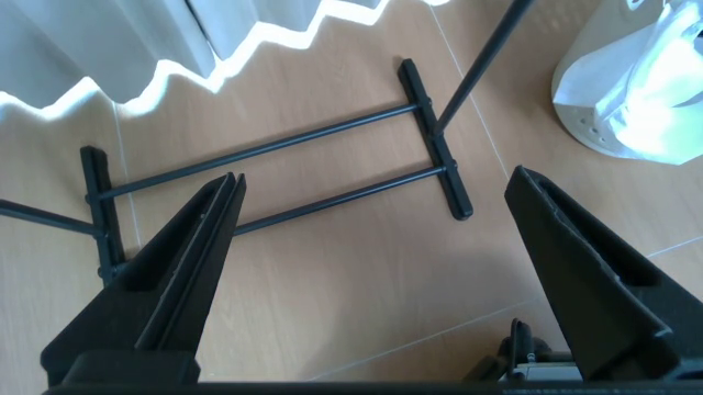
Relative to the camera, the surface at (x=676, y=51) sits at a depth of 530 millimeters.
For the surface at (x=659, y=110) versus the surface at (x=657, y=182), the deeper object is the surface at (x=657, y=182).
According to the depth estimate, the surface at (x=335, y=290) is 768 millimeters from the camera.
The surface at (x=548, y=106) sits 890 millimeters from the camera.
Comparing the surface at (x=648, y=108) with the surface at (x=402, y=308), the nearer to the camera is the surface at (x=648, y=108).
